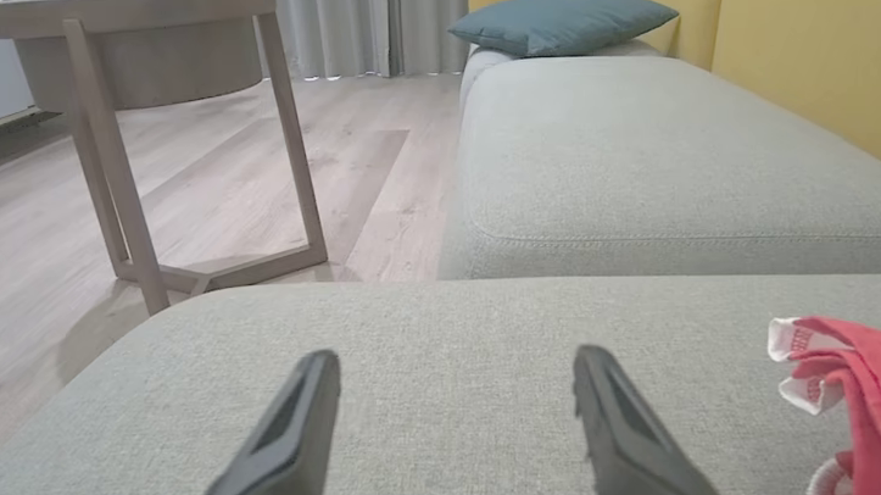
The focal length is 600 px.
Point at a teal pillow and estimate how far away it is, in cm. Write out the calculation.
Pixel: (564, 22)
Edges: (450, 32), (676, 12)
Apparent size = sqrt((676 - 450)**2 + (32 - 12)**2) = 227 px
Real size ~ 64.3 cm
Depth = focal length * real size / apparent size = 600 * 64.3 / 227 = 170.0 cm
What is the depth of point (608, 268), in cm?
59.5
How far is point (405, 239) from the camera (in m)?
1.43
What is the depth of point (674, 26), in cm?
167.7
